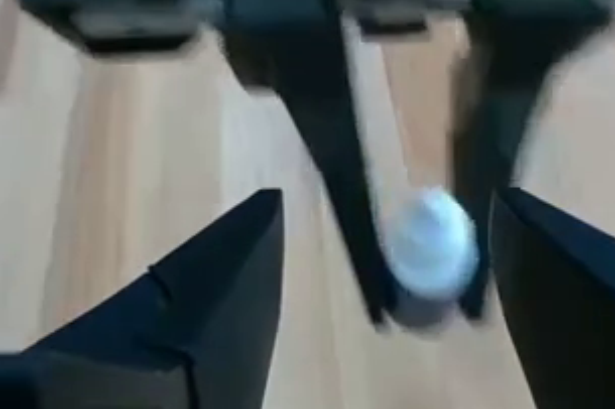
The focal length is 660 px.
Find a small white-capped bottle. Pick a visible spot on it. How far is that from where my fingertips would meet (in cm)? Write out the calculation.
Where the fingertips would meet: at (402, 225), depth: about 10.9 cm
Small white-capped bottle: at (430, 238), depth: about 13.7 cm
Ahead = object depth - fingertip depth = 13.7 - 10.9 = 2.8 cm
Right of the fingertips: about 0.9 cm
Down from the fingertips: about 0.8 cm
Straight-line distance = sqrt(ahead^2 + right^2 + down^2) = sqrt(2.8^2 + 0.9^2 + 0.8^2) = 3.0 cm
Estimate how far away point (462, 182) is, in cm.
16.5
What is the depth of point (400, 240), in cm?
14.1
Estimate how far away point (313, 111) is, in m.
0.15
